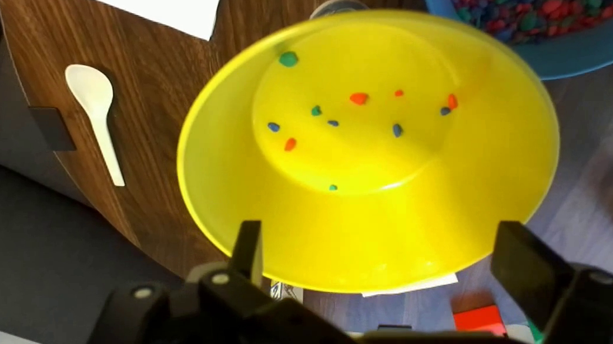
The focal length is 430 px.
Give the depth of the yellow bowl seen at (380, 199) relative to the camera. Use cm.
29.0
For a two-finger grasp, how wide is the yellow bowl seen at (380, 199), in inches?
6.5
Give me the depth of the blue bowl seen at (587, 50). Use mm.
282
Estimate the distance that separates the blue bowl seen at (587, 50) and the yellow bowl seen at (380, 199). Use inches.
6.5
